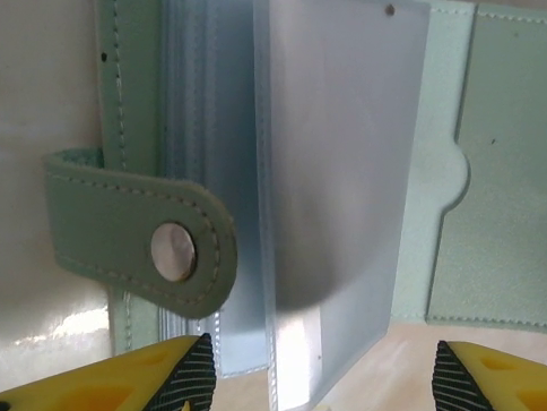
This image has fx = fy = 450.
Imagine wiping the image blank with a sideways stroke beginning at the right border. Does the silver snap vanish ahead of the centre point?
No.

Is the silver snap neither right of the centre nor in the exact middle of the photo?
Yes.

